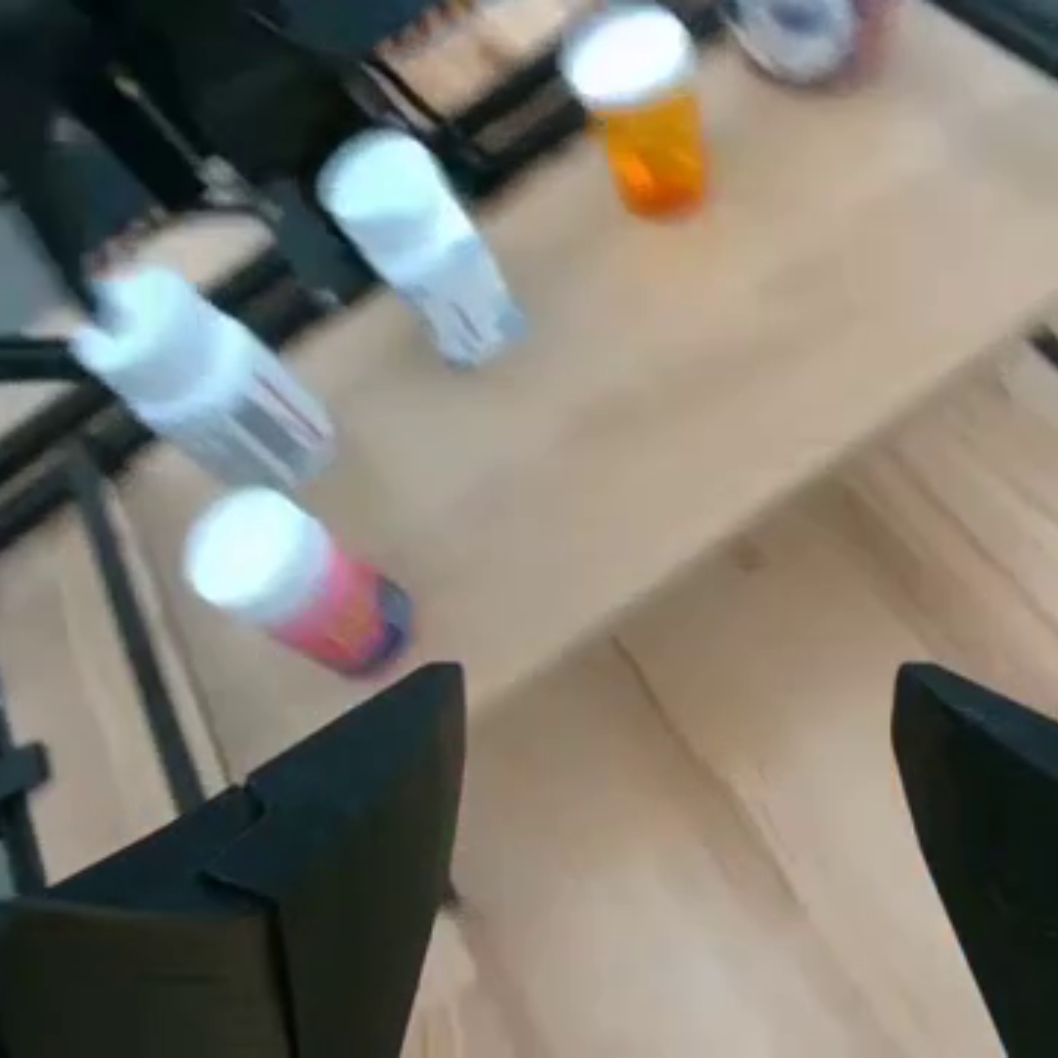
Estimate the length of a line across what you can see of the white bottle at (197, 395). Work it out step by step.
True size ≈ 4.6 cm
Edges: (166, 436), (249, 329)
Apparent size = √((249 - 166)² + (436 - 329)²) = 135 px
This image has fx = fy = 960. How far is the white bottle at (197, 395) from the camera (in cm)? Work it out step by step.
Distance = focal length · true size / apparent size = 960 · 4.6 / 135 = 32.7 cm
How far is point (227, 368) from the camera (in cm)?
32.1
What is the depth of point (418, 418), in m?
0.387
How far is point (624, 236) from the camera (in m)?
0.399
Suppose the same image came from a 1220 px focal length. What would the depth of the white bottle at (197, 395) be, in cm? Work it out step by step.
Distance = focal length · true size / apparent size = 1220 · 4.6 / 135 = 41.6 cm
